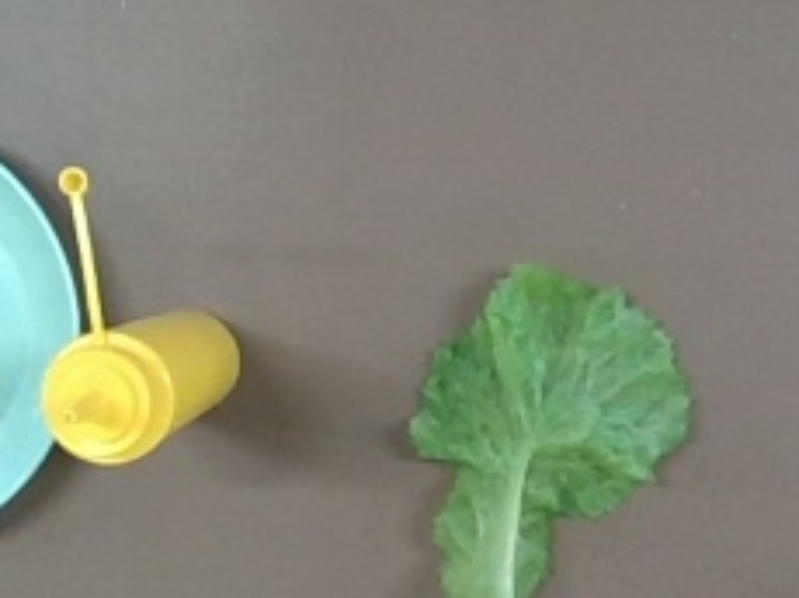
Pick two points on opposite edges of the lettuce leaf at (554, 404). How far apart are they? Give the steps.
True size ≈ 14.1 cm
Edges: (439, 552), (631, 305)
Size in pixels = √((631 - 439)² + (552 - 305)²) = 313 px
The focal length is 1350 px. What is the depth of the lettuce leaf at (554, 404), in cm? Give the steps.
Depth = focal length × true size / size in pixels = 1350 × 14.1 / 313 = 60.8 cm
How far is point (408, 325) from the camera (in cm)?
61.4
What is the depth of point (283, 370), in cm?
61.5
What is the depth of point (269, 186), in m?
0.609
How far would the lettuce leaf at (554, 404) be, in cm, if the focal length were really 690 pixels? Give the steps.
Depth = focal length × true size / size in pixels = 690 × 14.1 / 313 = 31.1 cm
